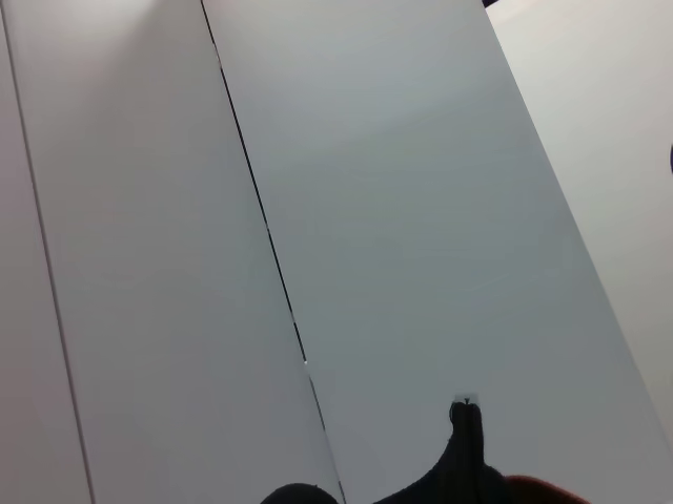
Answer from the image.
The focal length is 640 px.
How far off is pixel [175, 214] from whoever took this picture? Give it in millimetres. Answer: 808 millimetres
how far is it pixel [60, 334] to pixel [149, 272]
Give it in millimetres. Answer: 161 millimetres
Who is nearer to the camera, pixel [60, 334] or pixel [519, 401]? Answer: pixel [60, 334]
What's the distance to pixel [646, 301] from the camera position? Give it in millimetres. Answer: 1668 millimetres
Need the camera-distance difference: pixel [327, 218] minus pixel [149, 272]. Give it in millimetres. Answer: 264 millimetres
